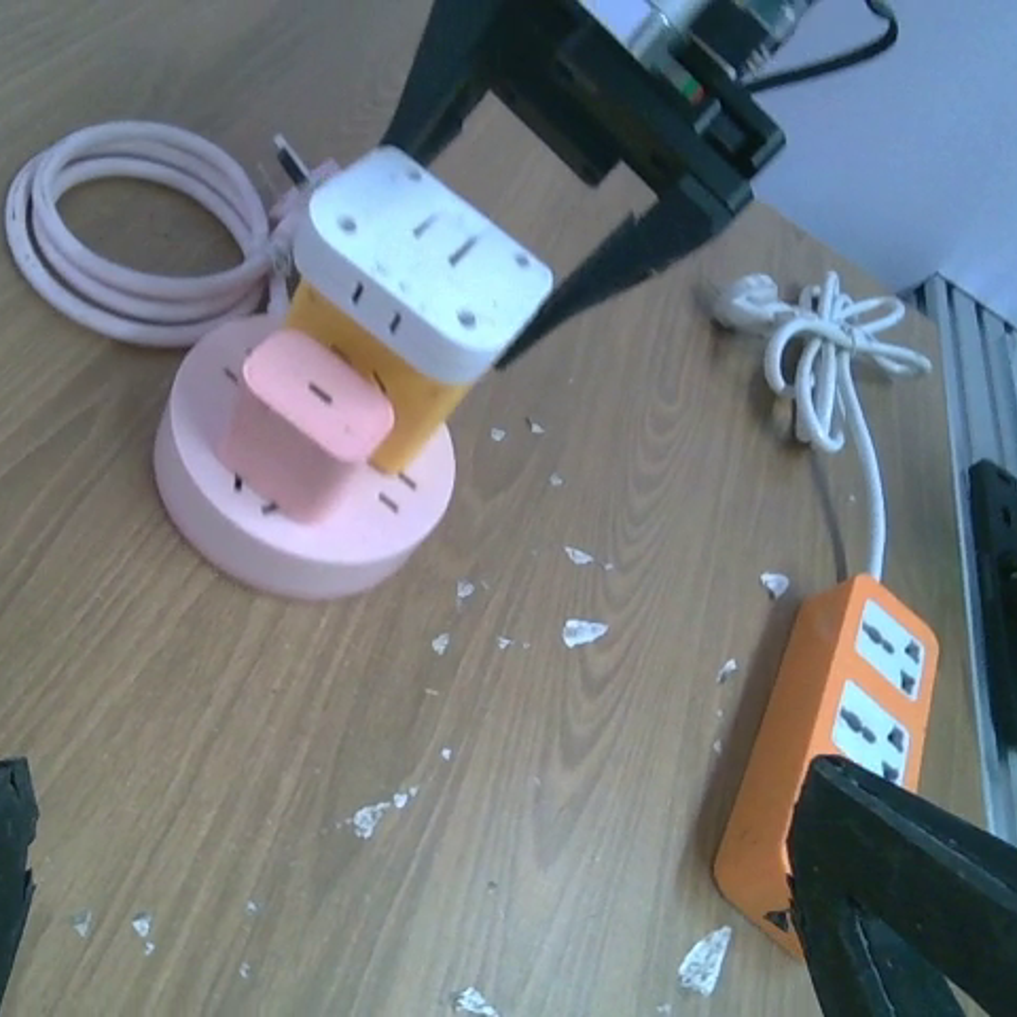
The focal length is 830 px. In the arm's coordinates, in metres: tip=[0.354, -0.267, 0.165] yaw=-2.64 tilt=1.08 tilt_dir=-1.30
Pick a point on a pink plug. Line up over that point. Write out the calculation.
Pink plug: pixel (308, 422)
Going straight down, the gripper lands at: (174, 956)
Gap right in the image ≈ 0.005 m
Gap up in the image ≈ 0.119 m
Image right, in the arm's axes = (cos(yaw), sin(yaw)) = (cos(-2.64), sin(-2.64)) = (-0.877, -0.481)
Image up, in the arm's axes = (-sin(yaw), cos(yaw)) = (0.481, -0.877)
Move = gap right × image right + gap up × image up = 0.005 × (-0.877, -0.481) + 0.119 × (0.481, -0.877) = (0.053, -0.107) m
Target = tip + move = (0.354, -0.267) + (0.053, -0.107) = (0.407, -0.374) m
Length of the move = √(0.053² + (-0.107)²) = 0.119 m
Lined up to begin with (within 0.02 m)? 0.119 ≥ 0.02, so no
